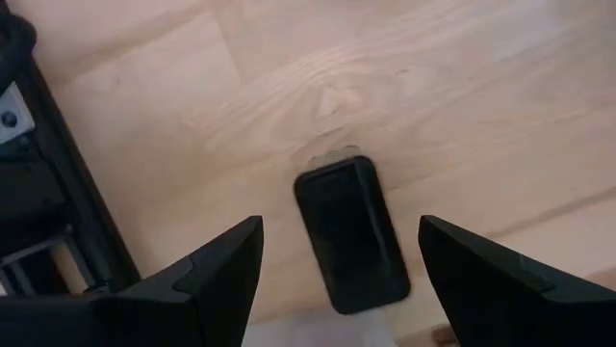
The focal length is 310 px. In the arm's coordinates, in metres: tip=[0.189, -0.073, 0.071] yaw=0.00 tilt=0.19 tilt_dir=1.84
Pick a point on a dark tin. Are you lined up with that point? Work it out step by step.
Dark tin: pixel (348, 234)
Spot straight below the gripper: (339, 227)
Error right in the picture ≈ 0.003 m
Error up in the picture ≈ -0.003 m
Picture right, in the arm's axes = (cos(yaw), sin(yaw)) = (cos(0.00), sin(0.00)) = (1.000, 0.000)
Picture up, in the arm's axes = (-sin(yaw), cos(yaw)) = (0.000, 1.000)
Move = error right · picture right + error up · picture up = 0.003 · (1.000, 0.000) + (-0.003) · (0.000, 1.000) = (0.003, -0.003) m
Goal = tip + move = (0.189, -0.073) + (0.003, -0.003) = (0.192, -0.076) m
Length of the move = √(0.003² + (-0.003)²) = 0.004 m
Lined up (within 0.02 m)? 0.004 < 0.02, so yes
